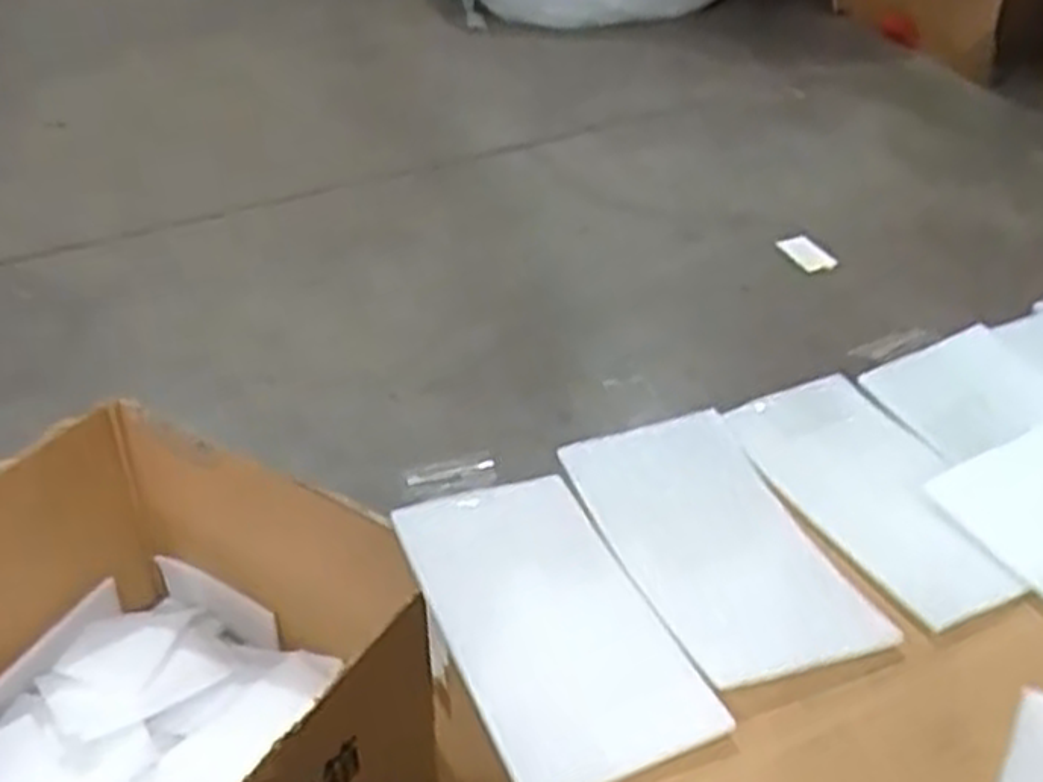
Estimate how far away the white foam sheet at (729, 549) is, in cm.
45.1
